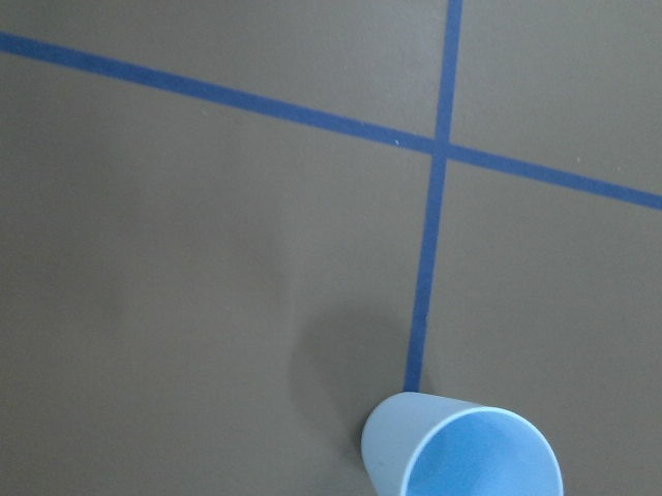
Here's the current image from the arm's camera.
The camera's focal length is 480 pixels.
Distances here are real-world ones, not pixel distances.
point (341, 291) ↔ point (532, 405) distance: 14.1 centimeters
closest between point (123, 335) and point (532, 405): Point (123, 335)
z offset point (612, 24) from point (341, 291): 5.5 centimeters
